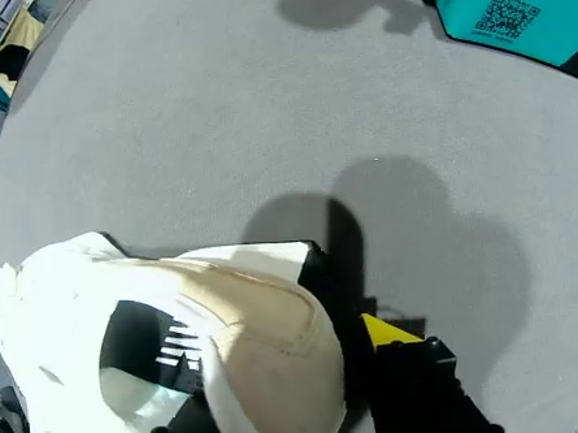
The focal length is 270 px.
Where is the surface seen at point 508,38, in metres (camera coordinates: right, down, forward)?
(0.161, -0.140, 0.126)

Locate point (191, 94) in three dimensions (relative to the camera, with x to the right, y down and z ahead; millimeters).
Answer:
(-73, -87, 177)

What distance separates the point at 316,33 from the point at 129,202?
0.593 ft

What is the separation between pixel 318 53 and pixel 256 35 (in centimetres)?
5.2

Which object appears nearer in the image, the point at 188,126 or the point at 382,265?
the point at 382,265

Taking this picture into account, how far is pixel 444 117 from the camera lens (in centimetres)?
14.9

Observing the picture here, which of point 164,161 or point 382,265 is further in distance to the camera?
point 164,161

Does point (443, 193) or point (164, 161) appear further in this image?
point (164, 161)

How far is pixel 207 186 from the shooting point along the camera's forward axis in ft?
0.55

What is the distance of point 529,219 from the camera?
0.437 feet

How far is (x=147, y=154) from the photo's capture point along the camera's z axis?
0.583 feet

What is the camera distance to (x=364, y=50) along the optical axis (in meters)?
0.16

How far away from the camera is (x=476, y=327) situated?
0.13m

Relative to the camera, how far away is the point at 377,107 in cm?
15.6

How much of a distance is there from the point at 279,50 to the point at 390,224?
0.462 ft

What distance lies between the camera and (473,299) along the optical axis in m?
0.14

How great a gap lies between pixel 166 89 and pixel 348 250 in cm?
17.6

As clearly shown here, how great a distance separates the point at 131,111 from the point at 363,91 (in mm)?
177

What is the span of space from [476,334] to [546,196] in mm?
112

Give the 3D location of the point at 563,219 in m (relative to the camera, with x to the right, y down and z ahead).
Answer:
(0.199, 0.002, 0.127)

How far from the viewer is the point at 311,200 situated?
15.7 cm
